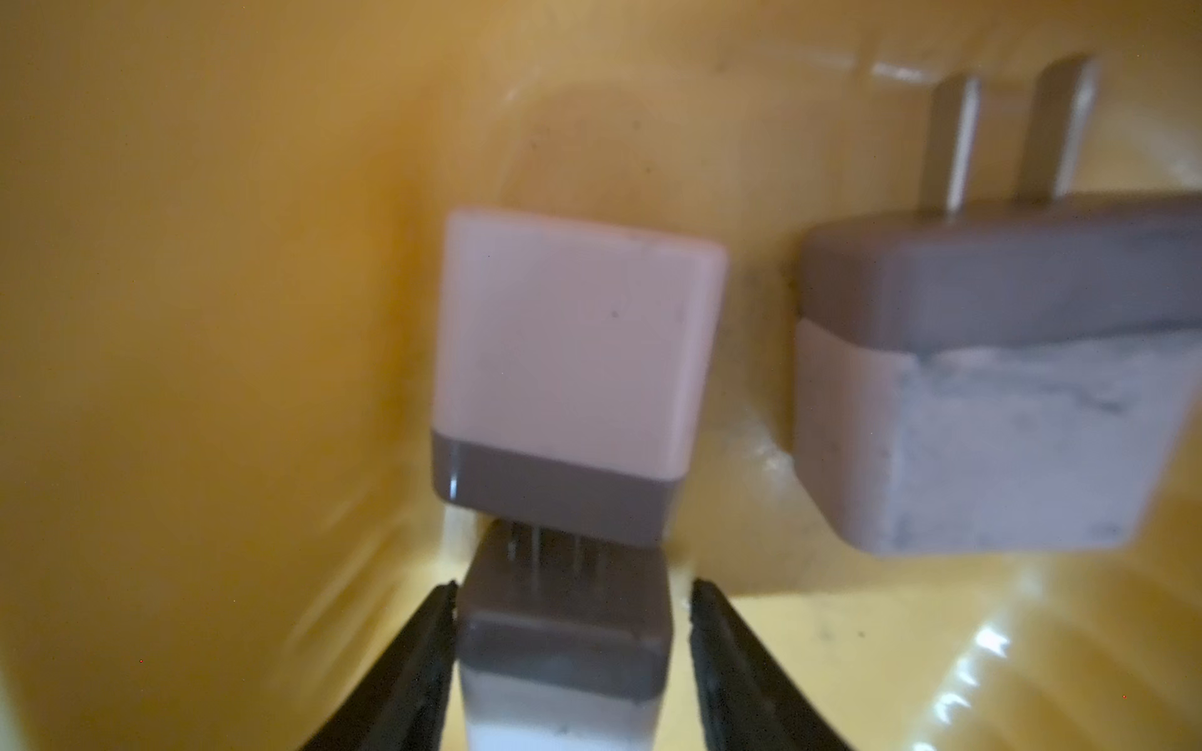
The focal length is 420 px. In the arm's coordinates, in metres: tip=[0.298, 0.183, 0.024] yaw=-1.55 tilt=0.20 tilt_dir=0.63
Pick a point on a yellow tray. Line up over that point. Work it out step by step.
Yellow tray: at (966, 658)
Spot straight below the gripper: (585, 611)
Error right in the picture ~ 0.090 m
Error up in the picture ~ -0.013 m
Picture right, in the arm's axes = (cos(yaw), sin(yaw)) = (cos(-1.55), sin(-1.55)) = (0.021, -1.000)
Picture up, in the arm's axes = (-sin(yaw), cos(yaw)) = (1.000, 0.021)
Move = error right * picture right + error up * picture up = 0.090 * (0.021, -1.000) + (-0.013) * (1.000, 0.021) = (-0.011, -0.090) m
Goal = tip + move = (0.298, 0.183) + (-0.011, -0.090) = (0.287, 0.093) m
Length of the move = sqrt((-0.011)**2 + (-0.090)**2) = 0.091 m
Lined up to begin with (within 0.02 m)? 0.091 >= 0.02, so no
